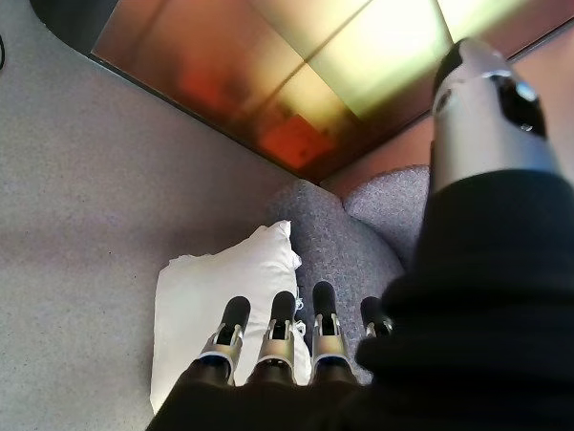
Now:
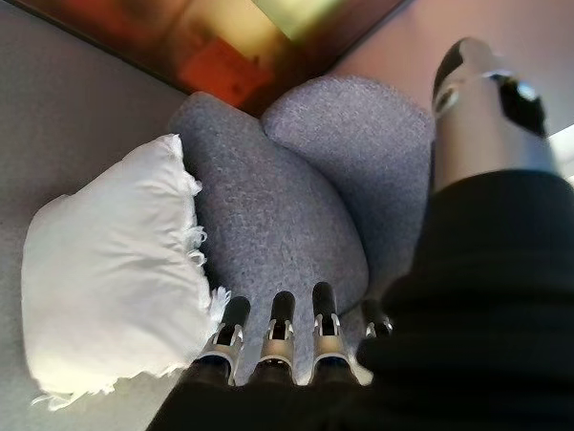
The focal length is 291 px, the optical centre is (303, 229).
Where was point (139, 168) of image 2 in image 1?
[263, 249]
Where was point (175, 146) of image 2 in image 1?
[287, 230]
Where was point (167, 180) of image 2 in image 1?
[282, 260]
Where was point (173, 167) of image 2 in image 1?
[286, 249]
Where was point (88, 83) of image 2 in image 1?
[195, 154]
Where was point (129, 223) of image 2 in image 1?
[255, 297]
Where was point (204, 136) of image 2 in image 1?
[305, 219]
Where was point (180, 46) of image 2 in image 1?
[265, 121]
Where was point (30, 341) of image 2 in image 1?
[159, 387]
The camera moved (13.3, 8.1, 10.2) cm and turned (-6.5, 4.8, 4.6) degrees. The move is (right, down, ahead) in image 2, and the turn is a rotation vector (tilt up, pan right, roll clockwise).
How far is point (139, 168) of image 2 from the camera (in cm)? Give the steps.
Match in image 1: (263, 249)
Lens distortion: small
With the camera's turn undone = (263, 249) rotated by (6.5, -4.8, -4.6) degrees = (238, 220)
Shift in x = 238 − 139 = 99 px
Pixels from centre = 238 − 303 = -65 px
Depth = (focal length × move right − pixels from centre × move ahead) / shift = (291 × 13.3 − (-65) × 10.2) / 99 = (3870.3 − (-663)) / 99 = 4533.3 / 99 = 45.8 cm
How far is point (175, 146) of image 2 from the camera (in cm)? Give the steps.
Match in image 1: (287, 230)
Lens distortion: small
With the camera's turn undone = (287, 230) rotated by (6.5, -4.8, -4.6) degrees = (261, 199)
Shift in x = 261 − 175 = 86 px
Pixels from centre = 261 − 303 = -42 px
Depth = (focal length × move right − pixels from centre × move ahead) / shift = (291 × 13.3 − (-42) × 10.2) / 86 = (3870.3 − (-428.4)) / 86 = 4298.7 / 86 = 50.0 cm
